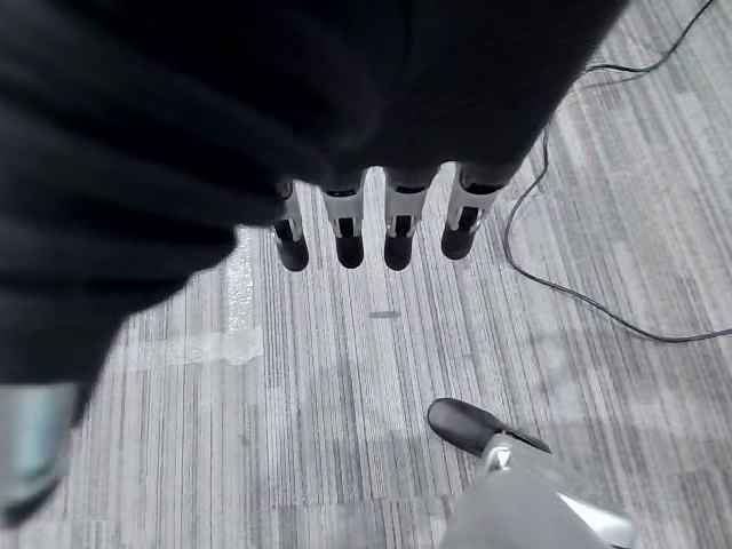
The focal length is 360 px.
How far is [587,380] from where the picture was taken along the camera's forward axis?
564mm

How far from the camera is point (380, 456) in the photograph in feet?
1.96

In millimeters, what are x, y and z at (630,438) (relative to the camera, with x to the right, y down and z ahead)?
(417, 214, 532)

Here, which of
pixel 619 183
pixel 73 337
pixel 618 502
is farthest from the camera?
pixel 619 183

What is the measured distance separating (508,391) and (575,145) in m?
0.48

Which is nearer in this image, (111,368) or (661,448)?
(661,448)

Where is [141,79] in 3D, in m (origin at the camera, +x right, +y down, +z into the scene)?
(-0.036, -0.037, 0.063)

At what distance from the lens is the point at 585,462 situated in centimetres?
53.5

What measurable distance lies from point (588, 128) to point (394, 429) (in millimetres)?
668

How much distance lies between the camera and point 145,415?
2.401 ft

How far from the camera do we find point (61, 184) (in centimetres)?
7.4

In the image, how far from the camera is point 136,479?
2.333ft

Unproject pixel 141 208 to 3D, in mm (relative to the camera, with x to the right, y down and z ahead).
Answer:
(-48, -20, 85)

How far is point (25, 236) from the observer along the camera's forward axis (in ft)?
0.24

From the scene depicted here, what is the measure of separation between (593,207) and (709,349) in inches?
11.04

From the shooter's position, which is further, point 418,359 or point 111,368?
point 111,368

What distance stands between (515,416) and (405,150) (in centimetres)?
59.0

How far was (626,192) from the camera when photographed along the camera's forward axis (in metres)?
0.64

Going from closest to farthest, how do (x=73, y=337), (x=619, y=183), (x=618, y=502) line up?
1. (x=73, y=337)
2. (x=618, y=502)
3. (x=619, y=183)

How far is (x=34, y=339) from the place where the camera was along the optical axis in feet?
0.30

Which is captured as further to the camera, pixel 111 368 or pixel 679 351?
pixel 111 368

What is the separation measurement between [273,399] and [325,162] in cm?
63.4

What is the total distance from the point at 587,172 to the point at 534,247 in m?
0.18
